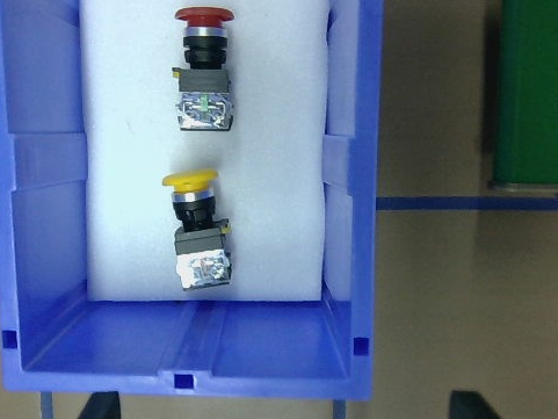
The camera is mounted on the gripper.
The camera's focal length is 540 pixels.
Prompt: What's the camera's distance to point (145, 202) in cm?
Response: Looks like 38.0 cm.

Prompt: Say the depth of point (91, 47). Report lengths in cm.
Response: Depth: 36.5 cm.

Prompt: how far is it point (246, 225) to point (91, 47)
Report lengths in cm.
Response: 16.5 cm

Prompt: Say which is nearer to the lens: point (259, 392) or point (169, 120).
Response: Point (259, 392).

